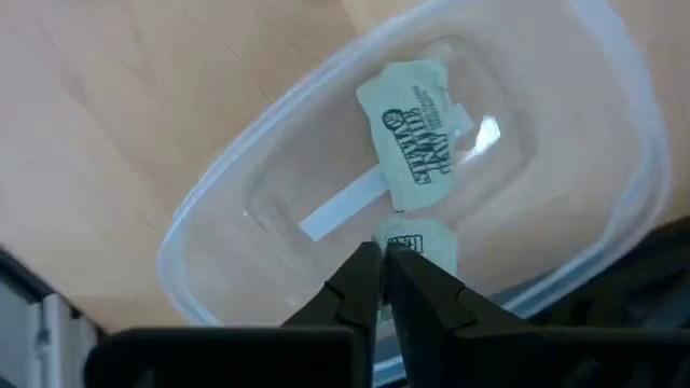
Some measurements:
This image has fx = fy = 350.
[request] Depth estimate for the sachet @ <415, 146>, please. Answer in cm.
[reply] It's 12.5 cm away.
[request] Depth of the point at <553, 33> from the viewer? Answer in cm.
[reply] Roughly 12.3 cm from the viewpoint.
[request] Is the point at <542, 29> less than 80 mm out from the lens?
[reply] nope
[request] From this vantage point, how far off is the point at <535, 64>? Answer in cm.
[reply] 12.7 cm.
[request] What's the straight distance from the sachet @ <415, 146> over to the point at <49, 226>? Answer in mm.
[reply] Looks like 163 mm.
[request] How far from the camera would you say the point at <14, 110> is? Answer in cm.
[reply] 13.3 cm, roughly.
